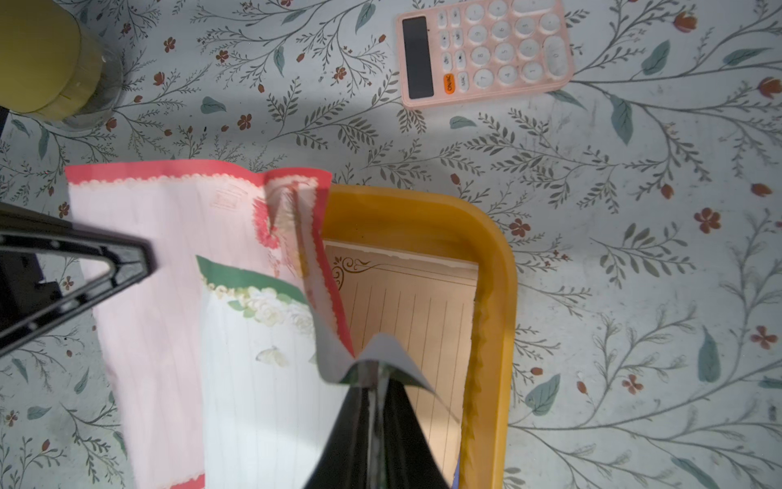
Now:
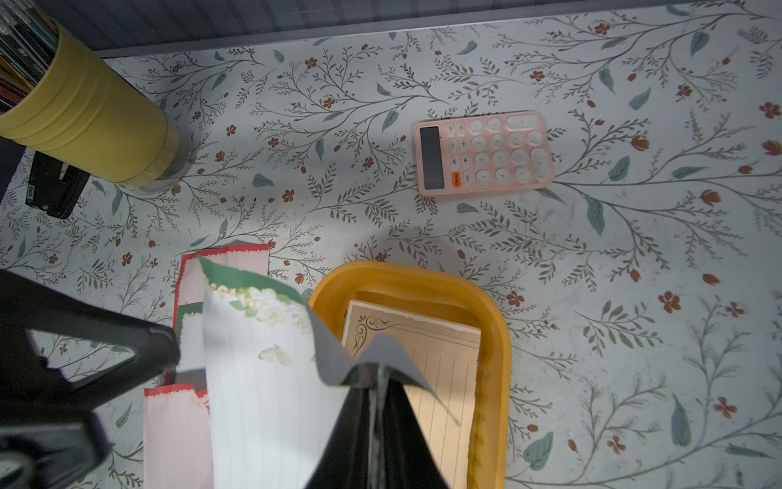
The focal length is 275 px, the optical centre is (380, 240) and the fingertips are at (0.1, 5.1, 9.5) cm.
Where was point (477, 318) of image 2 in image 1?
[475, 252]
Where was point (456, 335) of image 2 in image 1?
[449, 273]
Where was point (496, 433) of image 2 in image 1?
[497, 381]
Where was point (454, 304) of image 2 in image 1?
[447, 237]
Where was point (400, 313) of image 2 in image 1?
[383, 251]
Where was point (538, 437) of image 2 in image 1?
[542, 380]
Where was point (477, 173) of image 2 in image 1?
[475, 73]
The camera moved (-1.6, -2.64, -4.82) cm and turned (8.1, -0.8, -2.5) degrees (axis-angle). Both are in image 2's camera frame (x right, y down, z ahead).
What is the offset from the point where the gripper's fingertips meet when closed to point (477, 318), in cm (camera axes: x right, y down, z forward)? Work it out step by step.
Same point in image 1: (475, 252)
Lens distortion: small, but non-square pixels can throw off triangulation
Depth ~ 24.4 cm
Right of the camera ~ 8.7 cm
Down from the camera ~ 6.5 cm
Offset = (right, down, depth) - fingertips = (8.7, 6.5, 24.4) - (0.1, 5.1, 9.5) = (8.6, 1.4, 14.9) cm
Is that point where the fingertips would close? no
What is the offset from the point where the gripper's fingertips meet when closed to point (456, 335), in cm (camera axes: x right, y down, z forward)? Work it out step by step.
Same point in image 1: (449, 273)
Lens distortion: small, but non-square pixels can throw off triangulation
Depth ~ 25.4 cm
Right of the camera ~ 7.1 cm
Down from the camera ~ 8.2 cm
Offset = (right, down, depth) - fingertips = (7.1, 8.2, 25.4) - (0.1, 5.1, 9.5) = (7.0, 3.1, 15.9) cm
Is that point where the fingertips would close? no
